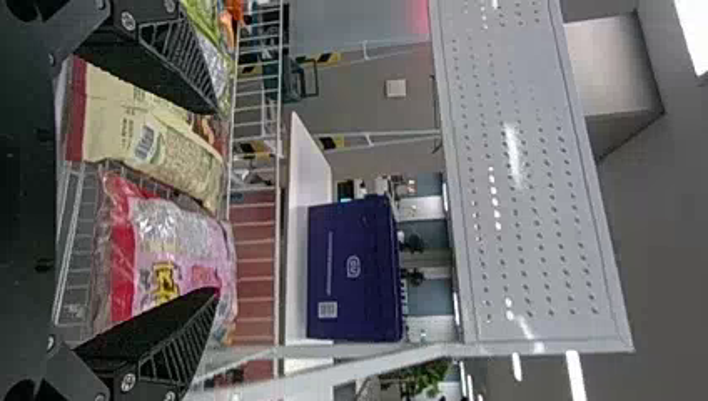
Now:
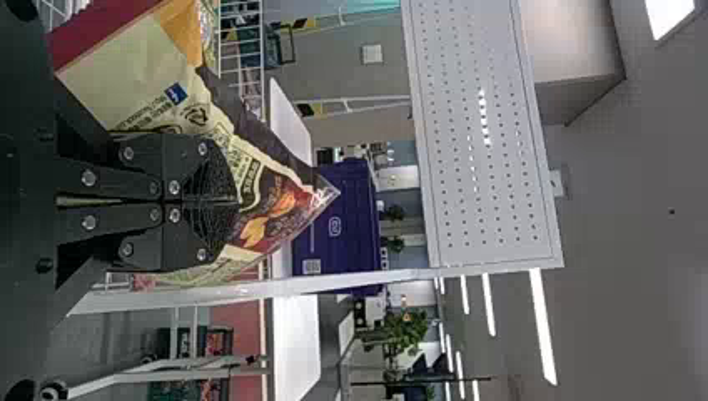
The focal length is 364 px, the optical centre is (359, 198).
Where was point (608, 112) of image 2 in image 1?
[646, 148]
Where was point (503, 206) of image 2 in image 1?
[553, 270]
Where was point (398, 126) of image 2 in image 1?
[421, 159]
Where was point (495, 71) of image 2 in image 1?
[539, 111]
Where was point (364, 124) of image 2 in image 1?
[387, 157]
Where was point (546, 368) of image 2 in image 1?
out of view
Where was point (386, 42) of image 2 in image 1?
[411, 77]
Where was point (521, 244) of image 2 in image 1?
[577, 319]
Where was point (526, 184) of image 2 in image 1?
[581, 245]
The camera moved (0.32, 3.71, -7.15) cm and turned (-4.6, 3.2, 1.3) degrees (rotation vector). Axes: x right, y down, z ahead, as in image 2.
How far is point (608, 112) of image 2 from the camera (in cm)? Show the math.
In image 1: (646, 148)
Lens distortion: small
Corrected for the turn = (646, 148) rotated by (4.6, -3.2, -1.3) degrees = (617, 114)
Disparity in x = 617 - 608 = 9 px, too small to triangulate
Depth ≈ 239.0 cm
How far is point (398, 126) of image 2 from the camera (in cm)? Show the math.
In image 1: (421, 159)
Lens distortion: small
Corrected for the turn = (421, 159) rotated by (4.6, -3.2, -1.3) degrees = (400, 128)
Disparity in x = 400 - 398 = 2 px, too small to triangulate
Depth ≈ 285.4 cm
